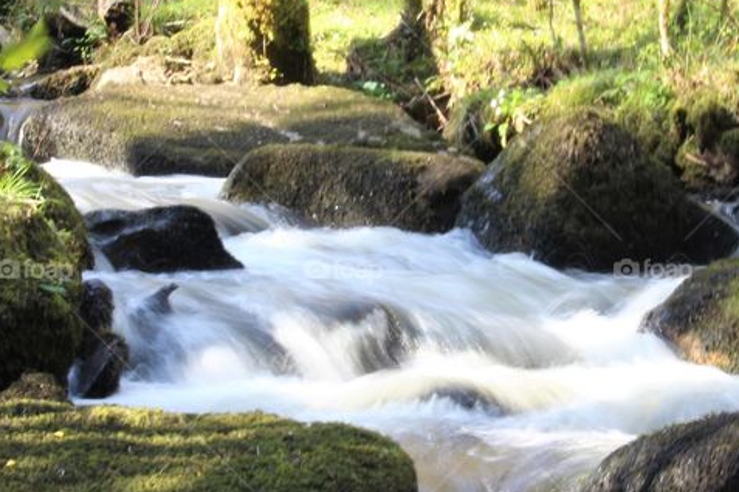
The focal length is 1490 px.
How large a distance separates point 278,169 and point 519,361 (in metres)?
3.47

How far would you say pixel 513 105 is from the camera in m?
12.4

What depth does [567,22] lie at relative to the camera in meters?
14.8

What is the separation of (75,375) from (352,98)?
7.16 meters

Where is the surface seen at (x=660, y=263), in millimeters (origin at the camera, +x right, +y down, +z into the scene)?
(2037, 127, 10541)

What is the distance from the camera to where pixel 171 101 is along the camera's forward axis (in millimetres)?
13932

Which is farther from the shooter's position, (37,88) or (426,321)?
(37,88)

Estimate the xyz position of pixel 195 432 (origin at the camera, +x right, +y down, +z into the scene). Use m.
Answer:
(-0.62, 0.67, 5.29)

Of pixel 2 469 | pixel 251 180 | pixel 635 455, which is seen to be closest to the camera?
pixel 2 469

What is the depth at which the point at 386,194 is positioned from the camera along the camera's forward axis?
1120 cm

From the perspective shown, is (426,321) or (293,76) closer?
(426,321)

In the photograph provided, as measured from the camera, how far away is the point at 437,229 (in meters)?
11.1

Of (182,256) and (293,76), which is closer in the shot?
(182,256)

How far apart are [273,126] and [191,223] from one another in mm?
3972

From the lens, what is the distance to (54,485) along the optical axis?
188 inches

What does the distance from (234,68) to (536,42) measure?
303 centimetres

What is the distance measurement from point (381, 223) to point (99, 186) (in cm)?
221

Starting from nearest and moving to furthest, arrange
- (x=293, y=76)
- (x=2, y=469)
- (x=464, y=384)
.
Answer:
(x=2, y=469) < (x=464, y=384) < (x=293, y=76)

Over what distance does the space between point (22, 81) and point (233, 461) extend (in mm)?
11734

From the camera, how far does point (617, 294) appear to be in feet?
32.1

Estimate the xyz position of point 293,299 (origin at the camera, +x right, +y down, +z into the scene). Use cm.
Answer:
(-44, 31, 860)

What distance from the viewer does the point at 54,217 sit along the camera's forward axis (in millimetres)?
8031

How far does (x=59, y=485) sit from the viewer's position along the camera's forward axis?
15.7 ft
